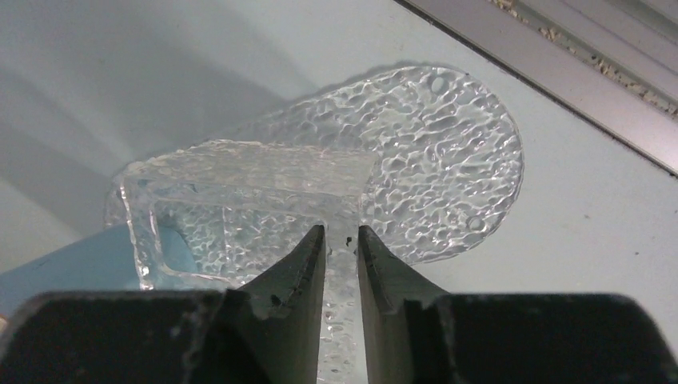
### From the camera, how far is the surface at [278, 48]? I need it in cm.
About 19.7 centimetres from the camera.

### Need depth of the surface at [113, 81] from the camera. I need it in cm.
That's 22.3 centimetres.

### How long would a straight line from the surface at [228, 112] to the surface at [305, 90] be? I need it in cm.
That's roughly 5.2 centimetres.

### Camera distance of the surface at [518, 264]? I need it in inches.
Maybe 8.3 inches.

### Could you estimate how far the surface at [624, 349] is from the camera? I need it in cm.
Its depth is about 3.2 centimetres.

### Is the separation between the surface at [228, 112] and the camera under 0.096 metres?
No

